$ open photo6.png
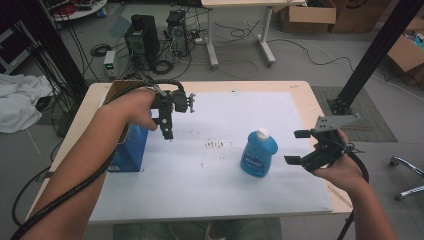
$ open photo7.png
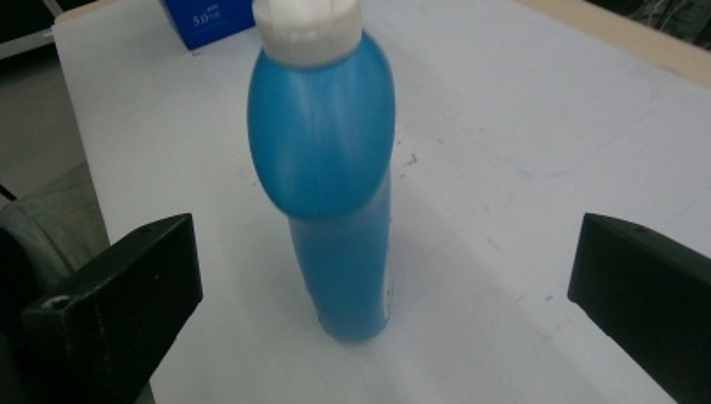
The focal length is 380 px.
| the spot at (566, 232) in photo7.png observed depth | 27 centimetres. |
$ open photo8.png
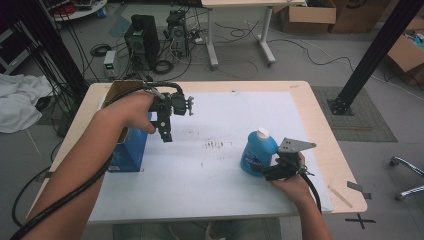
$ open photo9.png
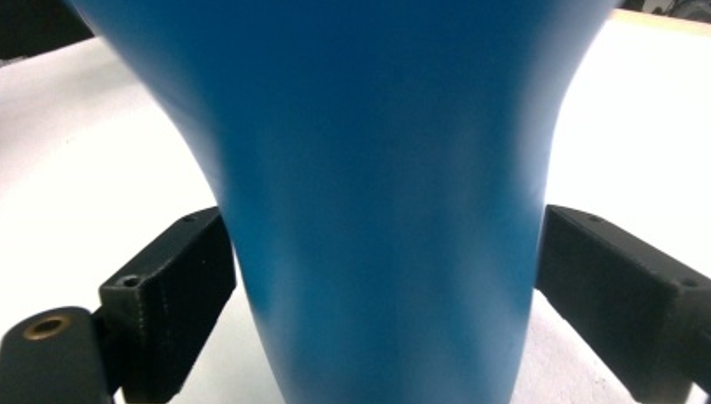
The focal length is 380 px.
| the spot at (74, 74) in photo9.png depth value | 41 centimetres. |
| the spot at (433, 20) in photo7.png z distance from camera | 45 centimetres. |
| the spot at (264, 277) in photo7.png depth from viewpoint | 27 centimetres. |
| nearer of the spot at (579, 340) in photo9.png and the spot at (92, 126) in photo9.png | The spot at (579, 340) in photo9.png. |
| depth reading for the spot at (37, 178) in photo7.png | 122 centimetres. |
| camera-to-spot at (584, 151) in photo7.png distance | 31 centimetres. |
